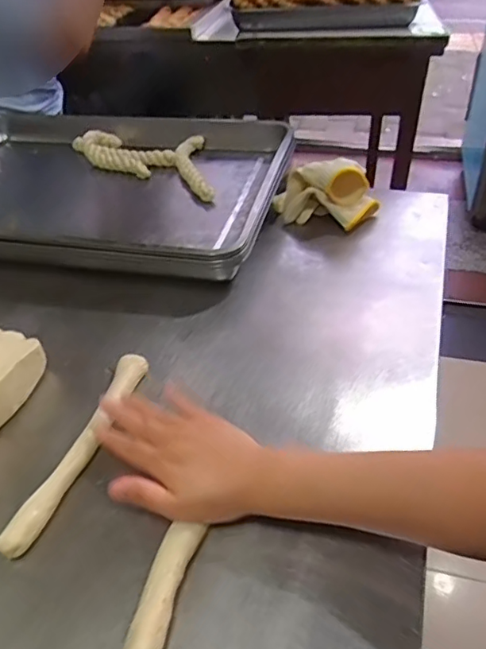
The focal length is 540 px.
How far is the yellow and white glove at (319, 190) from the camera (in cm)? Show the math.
Opposite edges: (272, 203), (380, 203)
True size ≈ 15.2 cm
Apparent size = 380 − 272 = 108 px
Distance from the camera = focal length × true size ÷ apparent size = 540 × 15.2 ÷ 108 = 76.0 cm
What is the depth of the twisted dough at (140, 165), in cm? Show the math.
Opposite edges: (71, 143), (212, 188)
True size ≈ 25.1 cm
Apparent size = √((212 − 71)² + (188 − 143)²) = 148 px
Distance from the camera = focal length × true size ÷ apparent size = 540 × 25.1 ÷ 148 = 91.6 cm
